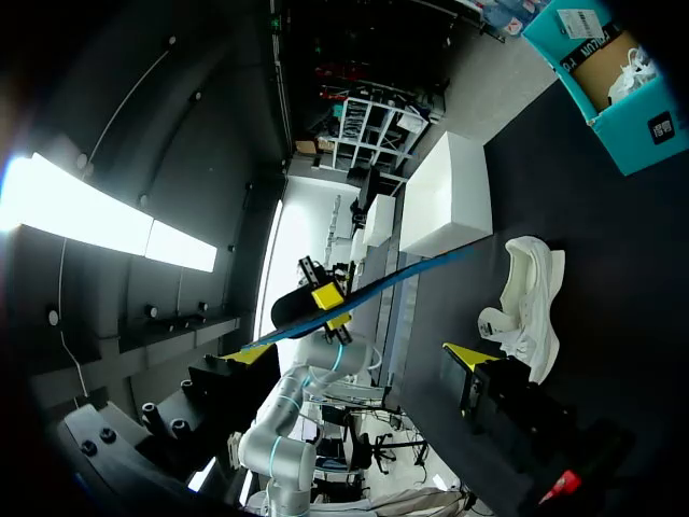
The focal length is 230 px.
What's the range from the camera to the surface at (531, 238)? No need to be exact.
0.3 metres

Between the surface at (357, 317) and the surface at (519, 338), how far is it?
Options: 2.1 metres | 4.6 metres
2.1 metres

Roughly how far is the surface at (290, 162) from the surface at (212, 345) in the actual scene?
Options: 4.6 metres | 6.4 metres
4.6 metres

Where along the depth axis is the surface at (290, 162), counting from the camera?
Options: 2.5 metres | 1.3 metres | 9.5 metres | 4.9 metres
4.9 metres

